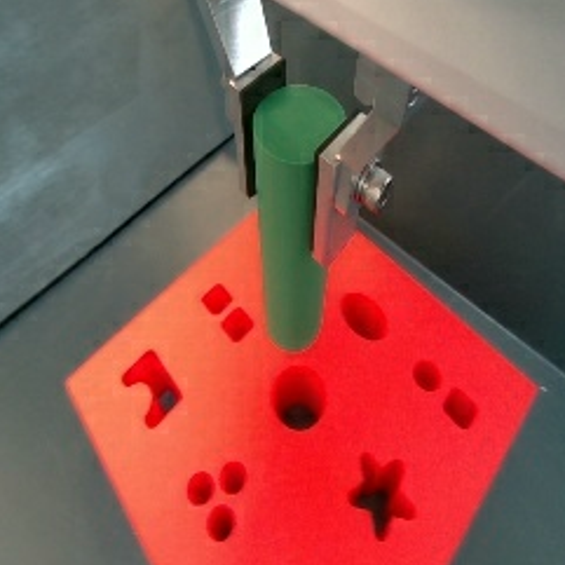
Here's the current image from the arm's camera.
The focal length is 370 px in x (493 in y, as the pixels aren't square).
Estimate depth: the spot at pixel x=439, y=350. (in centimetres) 25.7 cm
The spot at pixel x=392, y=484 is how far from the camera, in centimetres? 22.9 cm
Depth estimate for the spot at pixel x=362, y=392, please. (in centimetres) 24.3 cm
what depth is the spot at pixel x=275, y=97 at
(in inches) 5.0 in
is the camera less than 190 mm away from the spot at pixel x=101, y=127 nope
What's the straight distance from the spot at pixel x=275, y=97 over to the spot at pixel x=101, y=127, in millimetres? 330 mm
